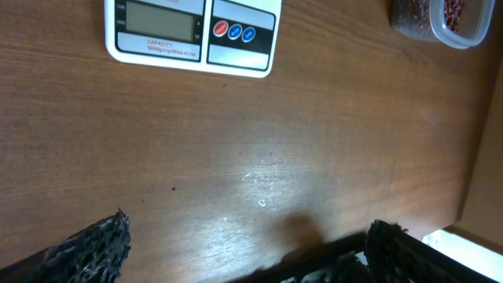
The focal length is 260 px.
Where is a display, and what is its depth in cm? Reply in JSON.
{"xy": [152, 20], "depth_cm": 20.0}
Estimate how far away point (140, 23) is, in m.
0.196
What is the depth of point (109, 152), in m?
0.218
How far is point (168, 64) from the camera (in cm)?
21.6
